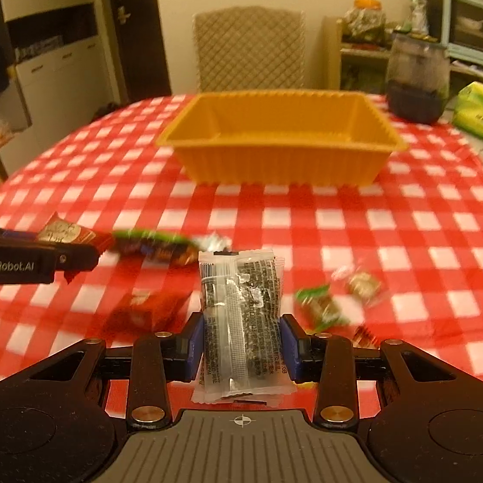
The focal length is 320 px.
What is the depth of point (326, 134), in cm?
47.4
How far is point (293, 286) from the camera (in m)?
0.263
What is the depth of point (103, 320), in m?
0.247
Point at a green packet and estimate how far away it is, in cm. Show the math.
Location: (315, 300)
Endpoints: (308, 315), (335, 300)
Span in pixels = √((335 − 308)² + (315 − 300)²) = 31 px
Physical span ≈ 2.3 cm
Depth = focal length × physical span / span in pixels = 320 × 2.3 / 31 = 23.7 cm
